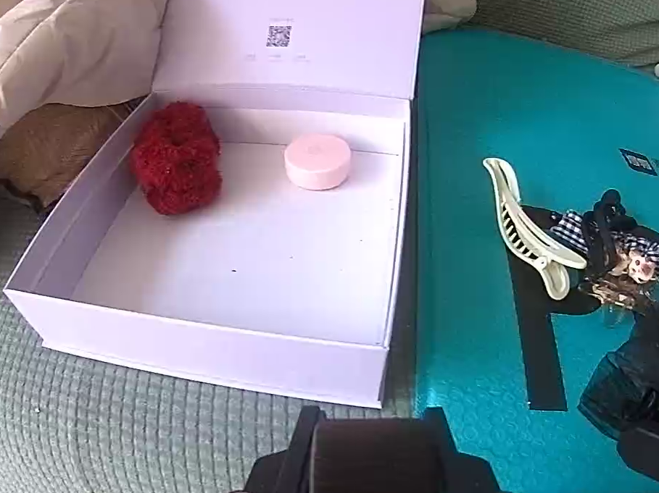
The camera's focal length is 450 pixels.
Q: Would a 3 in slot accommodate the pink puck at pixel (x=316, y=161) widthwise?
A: yes
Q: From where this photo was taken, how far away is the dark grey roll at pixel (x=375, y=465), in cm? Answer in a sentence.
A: Relative to the camera, the dark grey roll at pixel (x=375, y=465) sits at a depth of 9.0 cm.
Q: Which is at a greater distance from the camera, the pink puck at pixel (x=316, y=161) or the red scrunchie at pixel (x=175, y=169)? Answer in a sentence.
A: Of the two, the pink puck at pixel (x=316, y=161) and the red scrunchie at pixel (x=175, y=169), the farther is the pink puck.
